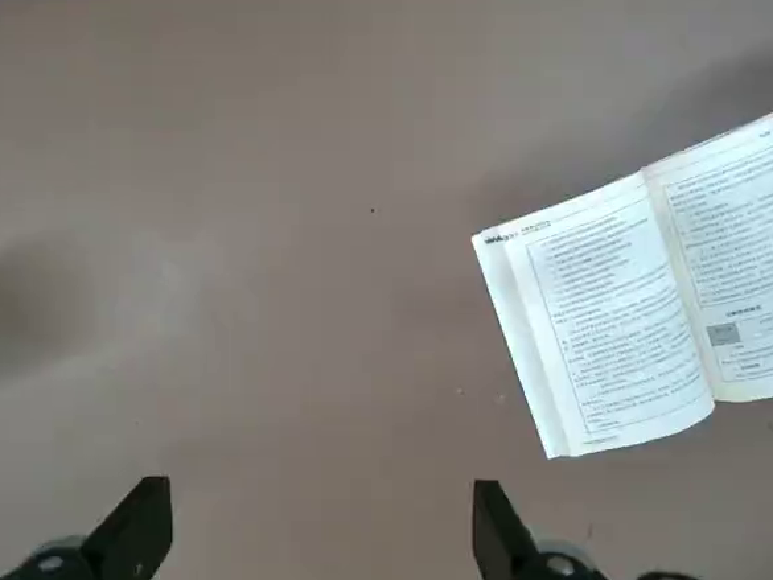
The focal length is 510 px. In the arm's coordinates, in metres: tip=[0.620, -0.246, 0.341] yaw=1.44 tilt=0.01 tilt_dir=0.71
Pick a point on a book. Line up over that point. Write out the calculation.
Book: pixel (615, 312)
Going straight down, the gripper lands at: (348, 326)
Offset right in the image ≈ 0.239 m
Offset up in the image ≈ 0.018 m
Image right, in the arm's axes = (cos(yaw), sin(yaw)) = (cos(1.44), sin(1.44)) = (0.130, 0.991)
Image up, in the arm's axes = (-sin(yaw), cos(yaw)) = (-0.991, 0.130)
Move = offset right * image right + offset up * image up = 0.239 * (0.130, 0.991) + 0.018 * (-0.991, 0.130) = (0.013, 0.239) m
New position = tip + move = (0.620, -0.246) + (0.013, 0.239) = (0.633, -0.007) m
Length of the move = sqrt(0.013^2 + 0.239^2) = 0.239 m
Lined up already (within 0.02 m)? 0.239 >= 0.02, so no
